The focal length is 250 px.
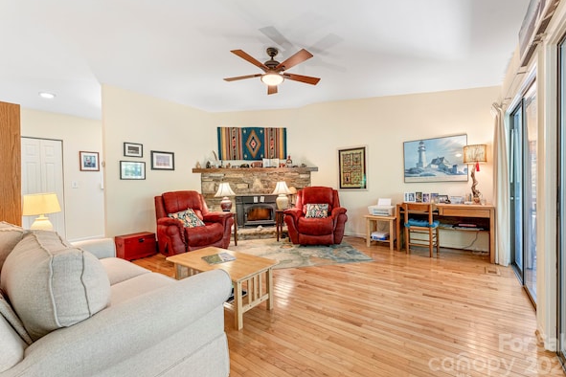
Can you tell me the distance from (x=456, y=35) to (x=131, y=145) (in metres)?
4.57

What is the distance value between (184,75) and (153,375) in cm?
342

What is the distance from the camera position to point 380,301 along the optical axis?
7.34 feet

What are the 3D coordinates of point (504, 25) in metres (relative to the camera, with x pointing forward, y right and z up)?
(2.23, 2.03, 1.50)

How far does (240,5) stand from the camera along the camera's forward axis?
2059mm

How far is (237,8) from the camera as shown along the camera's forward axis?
209 cm

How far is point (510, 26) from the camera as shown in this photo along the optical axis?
7.33 feet

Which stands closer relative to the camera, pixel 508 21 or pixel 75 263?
pixel 75 263

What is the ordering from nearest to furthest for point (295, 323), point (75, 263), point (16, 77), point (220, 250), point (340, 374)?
1. point (75, 263)
2. point (340, 374)
3. point (295, 323)
4. point (220, 250)
5. point (16, 77)

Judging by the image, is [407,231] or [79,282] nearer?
[79,282]

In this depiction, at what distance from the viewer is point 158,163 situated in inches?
179

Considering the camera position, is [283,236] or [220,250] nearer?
[220,250]

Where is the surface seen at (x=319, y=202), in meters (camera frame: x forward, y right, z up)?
(4.48, 0.66, -0.25)

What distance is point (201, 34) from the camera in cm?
248

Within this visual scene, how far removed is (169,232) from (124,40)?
2266 millimetres

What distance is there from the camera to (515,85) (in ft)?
7.69

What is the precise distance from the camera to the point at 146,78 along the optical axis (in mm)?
3586

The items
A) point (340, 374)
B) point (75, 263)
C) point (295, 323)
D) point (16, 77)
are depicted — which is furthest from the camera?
point (16, 77)

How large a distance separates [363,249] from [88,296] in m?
3.59

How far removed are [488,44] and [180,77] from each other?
3.71 metres

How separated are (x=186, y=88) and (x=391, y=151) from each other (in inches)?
140

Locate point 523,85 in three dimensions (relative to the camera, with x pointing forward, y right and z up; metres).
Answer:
(2.22, 2.20, 0.94)

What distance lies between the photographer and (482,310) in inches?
80.3
